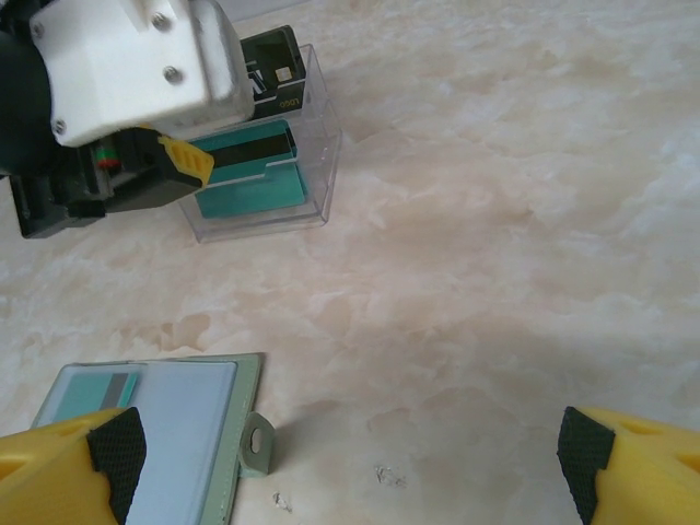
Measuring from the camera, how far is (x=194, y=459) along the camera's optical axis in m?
0.218

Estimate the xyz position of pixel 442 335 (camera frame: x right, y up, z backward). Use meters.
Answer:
(0.047, -0.034, -0.218)

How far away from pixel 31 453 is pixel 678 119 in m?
0.314

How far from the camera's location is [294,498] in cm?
19.8

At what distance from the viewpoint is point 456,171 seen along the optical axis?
276 mm

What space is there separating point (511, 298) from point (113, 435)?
0.607ft

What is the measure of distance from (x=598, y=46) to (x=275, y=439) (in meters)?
0.328

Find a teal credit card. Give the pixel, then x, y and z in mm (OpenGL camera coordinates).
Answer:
[100, 395], at (-153, -79, -262)

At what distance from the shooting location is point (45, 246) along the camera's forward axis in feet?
1.310

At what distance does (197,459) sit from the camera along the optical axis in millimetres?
218

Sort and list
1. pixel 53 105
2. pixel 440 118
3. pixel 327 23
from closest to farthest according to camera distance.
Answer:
pixel 53 105 → pixel 440 118 → pixel 327 23

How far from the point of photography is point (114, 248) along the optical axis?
35.9cm

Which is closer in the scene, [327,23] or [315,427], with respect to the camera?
[315,427]

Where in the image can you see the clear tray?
[312,131]

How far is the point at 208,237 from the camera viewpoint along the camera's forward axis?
323mm

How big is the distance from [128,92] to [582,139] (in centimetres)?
24.2

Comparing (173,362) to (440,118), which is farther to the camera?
(440,118)

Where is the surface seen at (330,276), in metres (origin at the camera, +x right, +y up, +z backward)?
(-0.012, -0.005, -0.263)

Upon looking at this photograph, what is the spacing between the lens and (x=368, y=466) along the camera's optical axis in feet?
0.639
